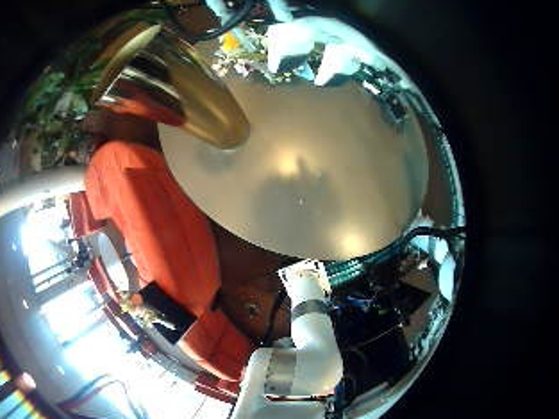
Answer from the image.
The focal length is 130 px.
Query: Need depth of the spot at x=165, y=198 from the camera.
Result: 621mm
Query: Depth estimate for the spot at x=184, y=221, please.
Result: 702mm
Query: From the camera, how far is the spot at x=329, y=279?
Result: 406mm
